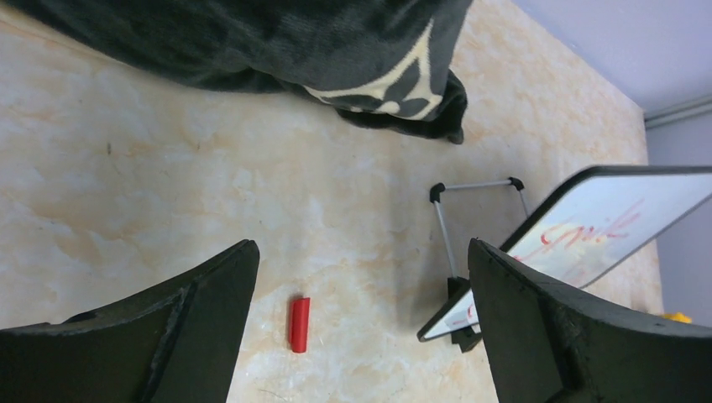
Along where the gripper points, the separation between its tips and the red marker cap is 40 millimetres.
Along the tool axis, the whiteboard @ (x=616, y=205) sits beyond the tool tip by 86 millimetres.
Aligning the TCP with the whiteboard requires a shift to the right.
